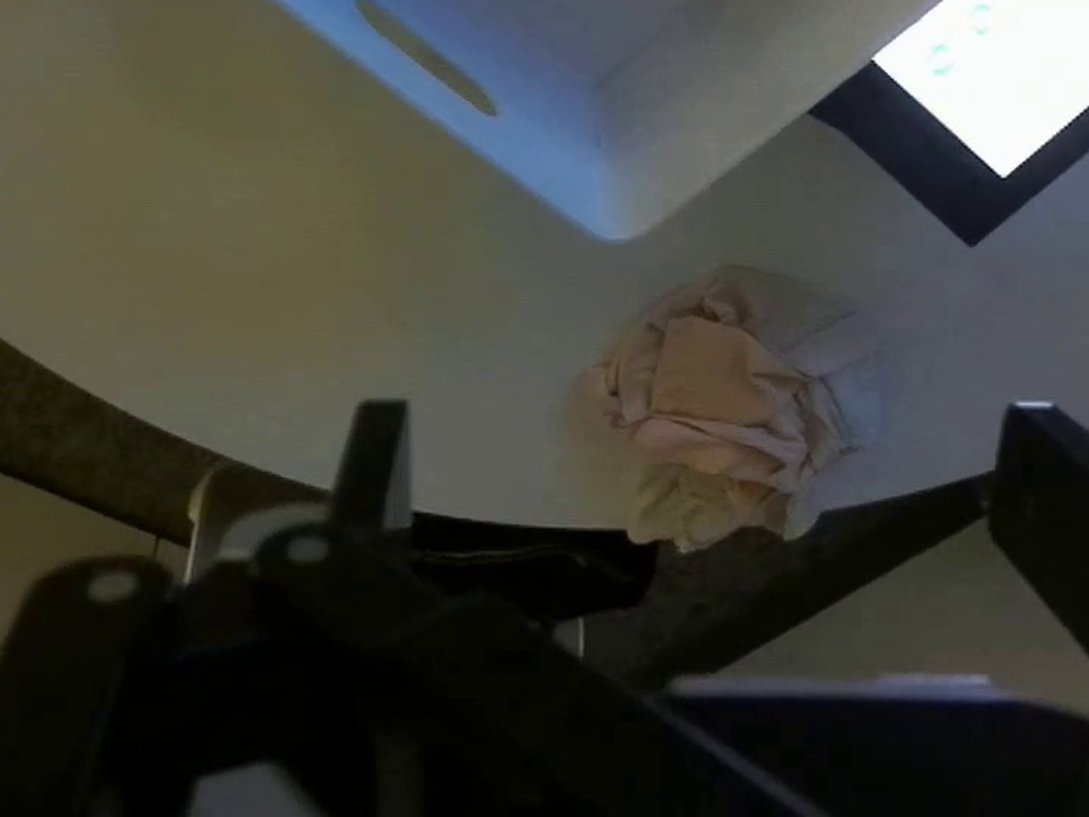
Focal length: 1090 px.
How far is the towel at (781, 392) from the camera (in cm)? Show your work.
Physical span ≈ 21.4 cm
Opposite edges: (626, 435), (875, 367)
Span in the image = √((875 − 626)² + (435 − 367)²) = 258 px
Depth = focal length × physical span ÷ span in the image = 1090 × 21.4 ÷ 258 = 90.4 cm
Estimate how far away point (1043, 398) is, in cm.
97.4
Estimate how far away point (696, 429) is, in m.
0.880
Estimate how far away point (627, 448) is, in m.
0.981
